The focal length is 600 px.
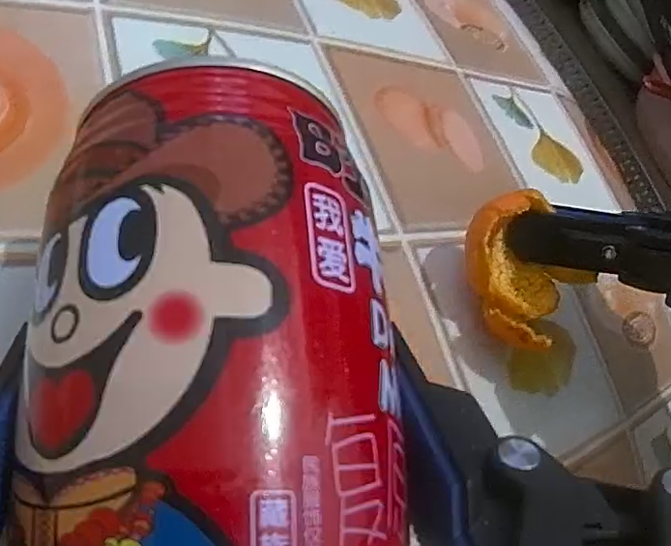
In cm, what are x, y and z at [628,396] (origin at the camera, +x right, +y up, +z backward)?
(13.8, -6.0, -25.0)

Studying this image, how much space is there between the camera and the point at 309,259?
86mm

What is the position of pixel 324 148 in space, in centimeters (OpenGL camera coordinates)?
(-0.2, 2.1, -9.9)

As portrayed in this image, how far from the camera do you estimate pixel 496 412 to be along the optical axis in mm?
198

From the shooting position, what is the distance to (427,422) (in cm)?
9.1

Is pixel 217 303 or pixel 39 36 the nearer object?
pixel 217 303

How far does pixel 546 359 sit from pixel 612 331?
0.06 m

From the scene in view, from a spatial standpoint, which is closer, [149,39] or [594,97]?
[149,39]

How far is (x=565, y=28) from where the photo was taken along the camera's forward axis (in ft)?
2.68

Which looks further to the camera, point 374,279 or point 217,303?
point 374,279

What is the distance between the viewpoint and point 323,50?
242mm

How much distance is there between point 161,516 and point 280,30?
0.693ft

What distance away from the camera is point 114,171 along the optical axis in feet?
0.28

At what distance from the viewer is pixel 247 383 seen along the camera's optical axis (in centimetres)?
7.3

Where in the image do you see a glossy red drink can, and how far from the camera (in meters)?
[201, 334], 0.075 meters

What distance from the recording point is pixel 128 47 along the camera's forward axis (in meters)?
0.18

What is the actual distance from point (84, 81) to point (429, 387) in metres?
0.14

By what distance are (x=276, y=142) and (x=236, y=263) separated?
0.02 meters
